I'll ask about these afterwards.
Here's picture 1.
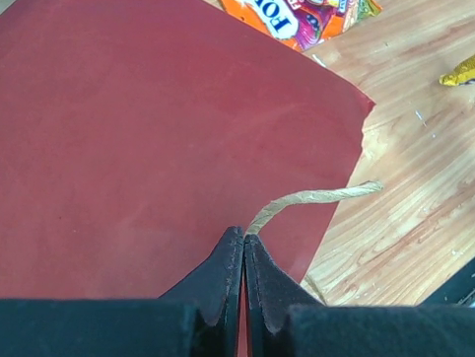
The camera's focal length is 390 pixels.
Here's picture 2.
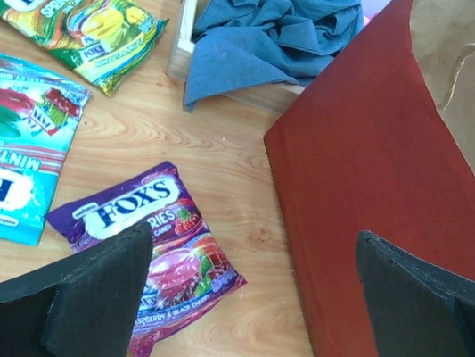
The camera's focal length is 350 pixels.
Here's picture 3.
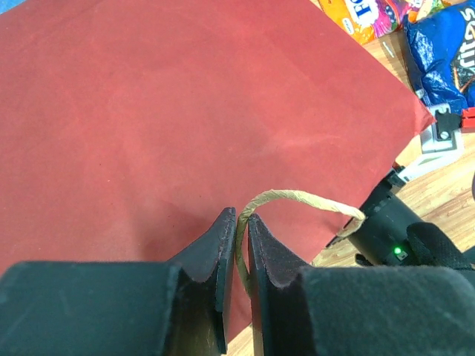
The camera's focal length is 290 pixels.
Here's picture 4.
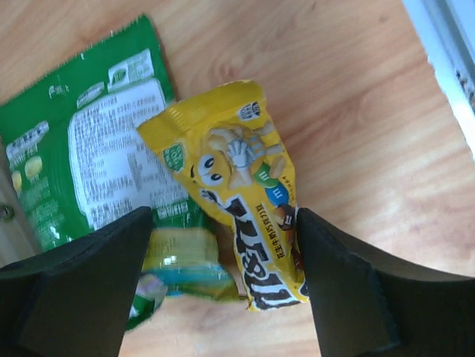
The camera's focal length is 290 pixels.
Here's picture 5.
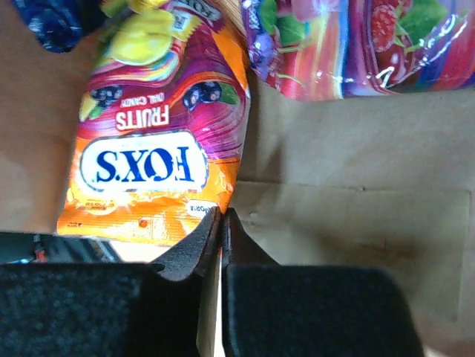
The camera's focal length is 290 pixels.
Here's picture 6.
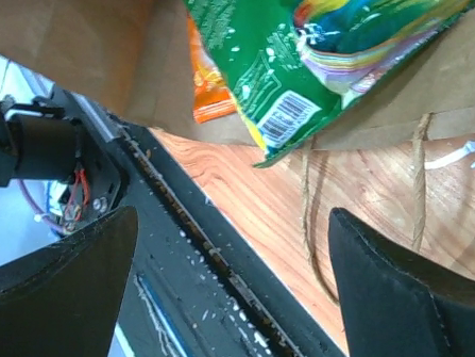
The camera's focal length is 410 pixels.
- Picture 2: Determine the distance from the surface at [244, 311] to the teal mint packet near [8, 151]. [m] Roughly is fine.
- 0.27 m
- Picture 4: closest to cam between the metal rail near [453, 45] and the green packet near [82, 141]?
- The metal rail
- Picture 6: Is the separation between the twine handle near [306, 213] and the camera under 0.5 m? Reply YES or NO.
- YES
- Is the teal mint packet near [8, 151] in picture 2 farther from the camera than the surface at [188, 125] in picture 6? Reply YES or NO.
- YES
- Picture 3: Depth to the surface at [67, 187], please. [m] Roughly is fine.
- 0.17 m
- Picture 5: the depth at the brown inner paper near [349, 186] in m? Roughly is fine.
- 0.14 m
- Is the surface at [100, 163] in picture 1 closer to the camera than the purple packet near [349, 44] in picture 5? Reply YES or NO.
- NO
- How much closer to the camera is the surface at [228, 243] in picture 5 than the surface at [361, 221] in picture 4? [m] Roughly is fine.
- 0.05 m
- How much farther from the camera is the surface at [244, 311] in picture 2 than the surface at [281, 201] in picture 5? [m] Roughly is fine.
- 0.21 m
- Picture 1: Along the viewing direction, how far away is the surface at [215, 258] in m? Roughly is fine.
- 0.11 m
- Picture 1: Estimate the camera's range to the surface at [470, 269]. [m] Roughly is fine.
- 0.44 m
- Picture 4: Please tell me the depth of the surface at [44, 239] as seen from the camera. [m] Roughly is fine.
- 0.17 m
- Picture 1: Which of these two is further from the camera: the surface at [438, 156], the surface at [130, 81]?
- The surface at [438, 156]
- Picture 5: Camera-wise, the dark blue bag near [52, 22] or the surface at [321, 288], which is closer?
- The surface at [321, 288]
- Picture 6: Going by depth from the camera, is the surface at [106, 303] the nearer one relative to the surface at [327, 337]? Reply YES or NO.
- YES
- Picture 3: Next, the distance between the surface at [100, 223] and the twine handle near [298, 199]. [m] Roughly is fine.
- 0.11 m
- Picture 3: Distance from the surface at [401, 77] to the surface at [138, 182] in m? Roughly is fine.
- 0.39 m
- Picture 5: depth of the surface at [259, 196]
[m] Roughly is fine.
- 0.17 m
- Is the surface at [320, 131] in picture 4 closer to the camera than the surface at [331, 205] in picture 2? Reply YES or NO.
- YES
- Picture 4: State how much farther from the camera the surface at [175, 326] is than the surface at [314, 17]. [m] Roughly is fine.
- 0.06 m
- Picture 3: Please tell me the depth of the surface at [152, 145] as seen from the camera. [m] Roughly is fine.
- 0.18 m
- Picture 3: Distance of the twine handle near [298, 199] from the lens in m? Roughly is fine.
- 0.14 m
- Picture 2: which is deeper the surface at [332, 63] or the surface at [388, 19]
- The surface at [332, 63]
